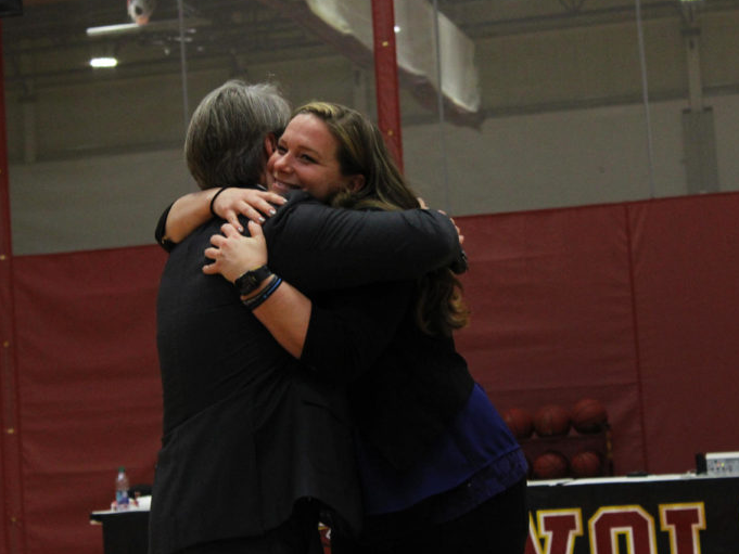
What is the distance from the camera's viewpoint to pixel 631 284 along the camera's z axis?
26.2 ft

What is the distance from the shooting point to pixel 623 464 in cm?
782

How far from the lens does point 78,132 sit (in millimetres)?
8857

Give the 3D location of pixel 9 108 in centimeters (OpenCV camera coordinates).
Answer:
(-254, -119, 894)

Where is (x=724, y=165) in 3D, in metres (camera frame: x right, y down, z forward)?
(2.19, -0.69, 7.94)

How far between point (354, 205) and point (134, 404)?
6.40 m

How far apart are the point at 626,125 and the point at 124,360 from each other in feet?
11.9

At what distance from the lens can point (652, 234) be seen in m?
7.97

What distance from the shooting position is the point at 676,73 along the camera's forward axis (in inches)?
316

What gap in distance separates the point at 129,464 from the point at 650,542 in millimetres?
3791

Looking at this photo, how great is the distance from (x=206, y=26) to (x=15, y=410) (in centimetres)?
292

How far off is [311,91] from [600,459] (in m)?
3.02

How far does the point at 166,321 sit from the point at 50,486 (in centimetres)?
656

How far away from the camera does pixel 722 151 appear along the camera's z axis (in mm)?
7957

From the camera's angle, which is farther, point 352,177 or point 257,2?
point 257,2

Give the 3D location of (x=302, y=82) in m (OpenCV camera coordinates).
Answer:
(-0.45, -1.30, 8.50)

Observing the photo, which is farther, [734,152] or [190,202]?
[734,152]

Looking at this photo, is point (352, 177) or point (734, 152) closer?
point (352, 177)

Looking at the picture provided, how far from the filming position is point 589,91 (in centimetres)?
814

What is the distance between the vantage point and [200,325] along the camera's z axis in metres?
2.28

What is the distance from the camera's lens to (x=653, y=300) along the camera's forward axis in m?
7.94
